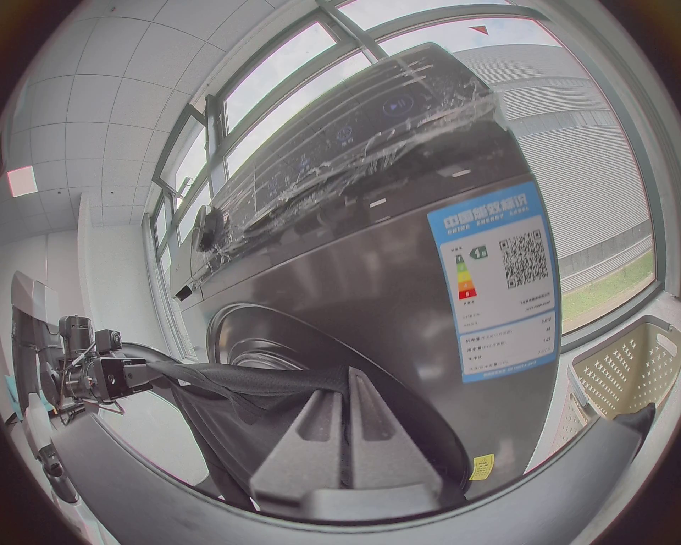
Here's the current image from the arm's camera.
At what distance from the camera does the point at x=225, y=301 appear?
19.5 cm
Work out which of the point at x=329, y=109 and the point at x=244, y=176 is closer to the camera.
The point at x=329, y=109
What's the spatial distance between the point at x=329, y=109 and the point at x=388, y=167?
6.6 cm
